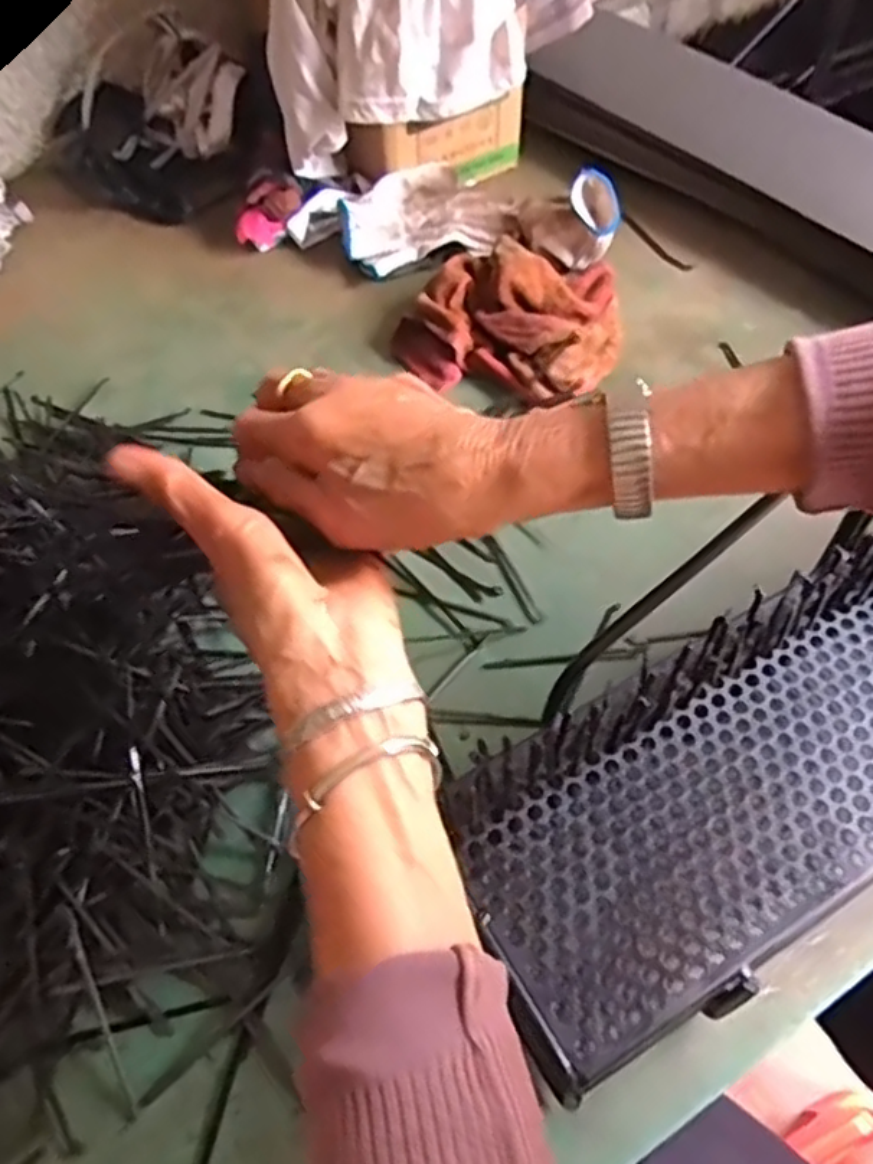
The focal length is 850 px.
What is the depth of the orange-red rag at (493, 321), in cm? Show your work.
Endpoints: (393, 335), (622, 335)
True span ≈ 19.6 cm
Span in the image = 622 - 393 = 229 px
Depth = focal length * true span / span in the image = 850 * 19.6 / 229 = 72.8 cm
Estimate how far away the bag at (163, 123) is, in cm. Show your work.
Endpoints: (56, 127), (283, 127)
True span ≈ 23.2 cm
Span in the image = 283 - 56 = 227 px
Depth = focal length * true span / span in the image = 850 * 23.2 / 227 = 86.9 cm
